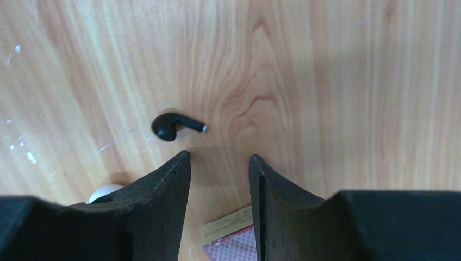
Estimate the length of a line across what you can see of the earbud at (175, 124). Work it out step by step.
True size ≈ 2.5 cm
Opposite edges: (153, 131), (194, 120)
Size in pixels = √((194 - 153)² + (131 - 120)²) = 42 px
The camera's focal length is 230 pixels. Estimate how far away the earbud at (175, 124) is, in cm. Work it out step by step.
Depth = focal length × true size / size in pixels = 230 × 2.5 / 42 = 13.7 cm
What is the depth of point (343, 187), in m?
0.156
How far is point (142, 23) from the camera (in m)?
0.126
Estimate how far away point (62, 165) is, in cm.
15.6
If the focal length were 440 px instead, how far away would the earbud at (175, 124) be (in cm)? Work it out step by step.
Depth = focal length × true size / size in pixels = 440 × 2.5 / 42 = 26.2 cm
